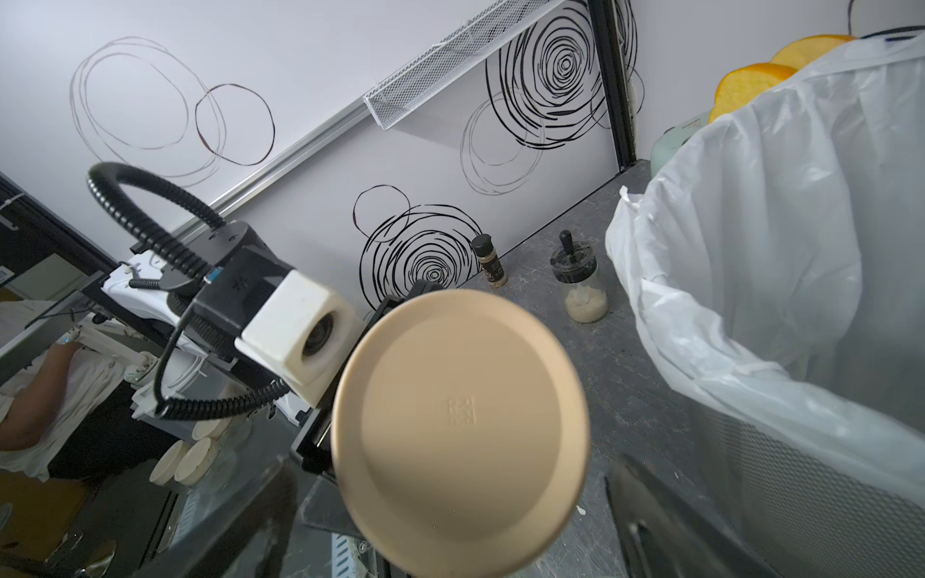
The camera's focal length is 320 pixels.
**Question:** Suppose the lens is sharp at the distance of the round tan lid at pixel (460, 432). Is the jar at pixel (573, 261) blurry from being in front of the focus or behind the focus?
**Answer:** behind the focus

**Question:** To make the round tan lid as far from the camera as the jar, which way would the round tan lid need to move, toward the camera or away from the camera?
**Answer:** away from the camera

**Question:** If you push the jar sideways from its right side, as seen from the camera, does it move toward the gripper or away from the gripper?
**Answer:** toward the gripper

